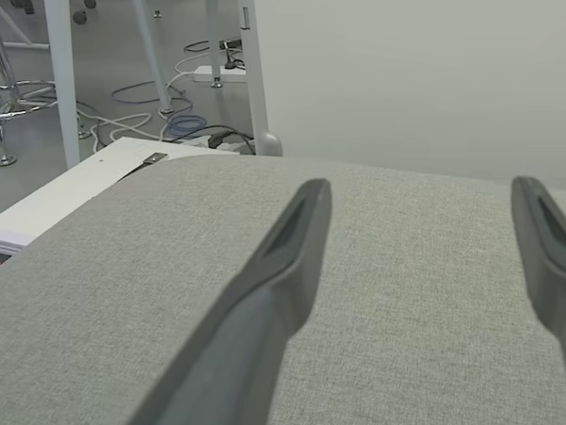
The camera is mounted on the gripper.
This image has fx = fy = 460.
Query: Tell which is farther away: pixel <205, 62> or pixel <46, 419>.
Result: pixel <205, 62>
Query: I need to know: is pixel <531, 115> over 30 centimeters from the camera? (yes/no)
Result: yes
Query: Which sits further from the lens, pixel <191, 293> or pixel <557, 87>?
Result: pixel <557, 87>
Query: What's the distance from my viewpoint to pixel <118, 342>? Measure in centimetres.
Result: 33.2
Query: Checking: how far is pixel <43, 96> from my camera right now? Measure in centimetres.
Result: 157.0
Query: Measure how far pixel <118, 342> and pixel <191, 293> are from each other. Measure in centimetres.
Result: 5.3
Query: In three-dimensional space, how far apart are pixel <46, 419> and pixel <43, 96>? Measure in centimetres.
Result: 148.0
Query: Kindly provide the distance between pixel <531, 115> and pixel <557, 87>. Measure in centimetres.
Result: 5.6
